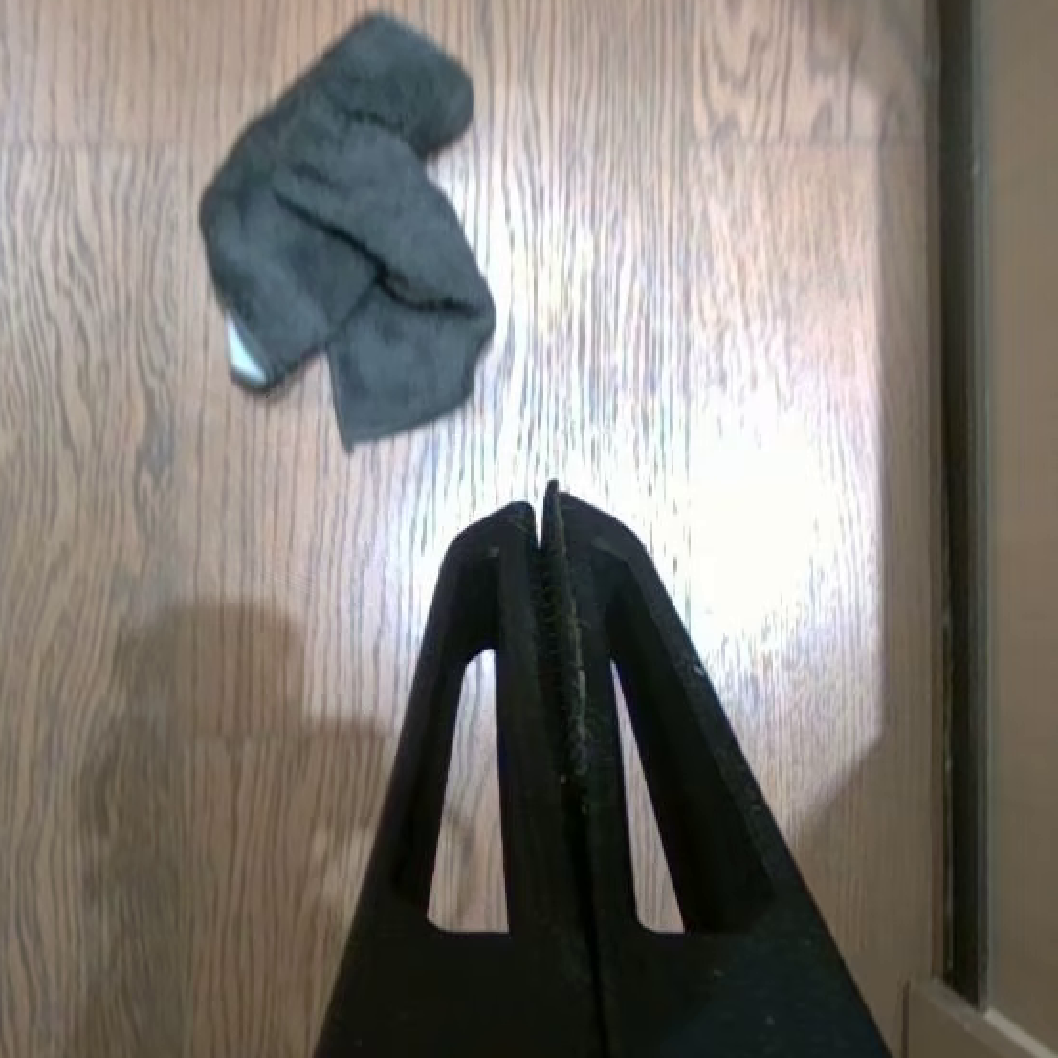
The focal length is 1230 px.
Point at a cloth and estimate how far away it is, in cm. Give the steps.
Position in the image: (349, 280)
Edges: (324, 50), (366, 442)
Size in the image = √((366 − 324)² + (442 − 50)²) = 394 px
Real size ≈ 19.4 cm
Depth = focal length × real size ÷ size in the image = 1230 × 19.4 ÷ 394 = 60.6 cm
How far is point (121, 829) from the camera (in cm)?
60.1
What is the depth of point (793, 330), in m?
0.614
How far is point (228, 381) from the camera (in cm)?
60.7
